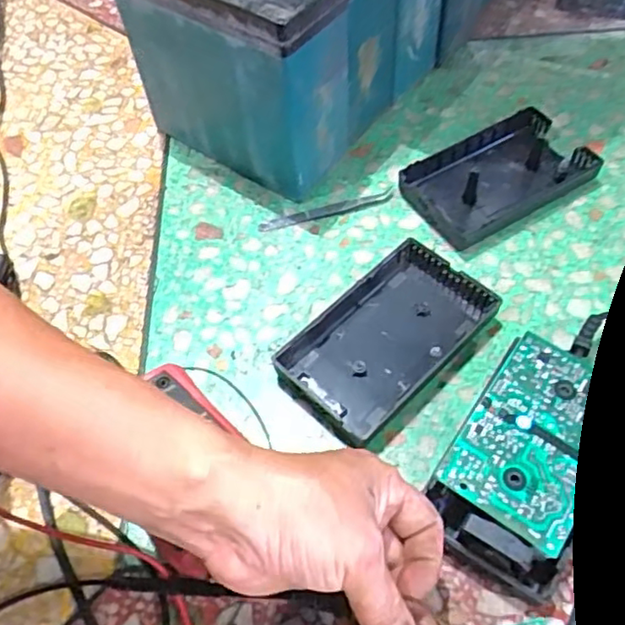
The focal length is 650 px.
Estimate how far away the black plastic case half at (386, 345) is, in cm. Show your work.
Edge pixels: (462, 272), (319, 421)
Physical size across the line of sight ≈ 15.1 cm
Size in the image = √((462 - 319)² + (421 - 272)²) = 207 px
Depth = focal length · physical size / size in the image = 650 · 15.1 / 207 = 47.4 cm
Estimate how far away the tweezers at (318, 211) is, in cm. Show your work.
Edge pixels: (258, 229), (392, 194)
Physical size across the line of sight ≈ 11.7 cm
Size in the image = √((392 - 258)² + (229 - 194)²) = 138 px
Depth = focal length · physical size / size in the image = 650 · 11.7 / 138 = 55.1 cm
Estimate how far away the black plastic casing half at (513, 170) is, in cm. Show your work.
Edge pixels: (433, 228), (585, 147)
Physical size across the line of sight ≈ 14.9 cm
Size in the image = √((585 - 433)² + (228 - 147)²) = 172 px
Depth = focal length · physical size / size in the image = 650 · 14.9 / 172 = 56.3 cm
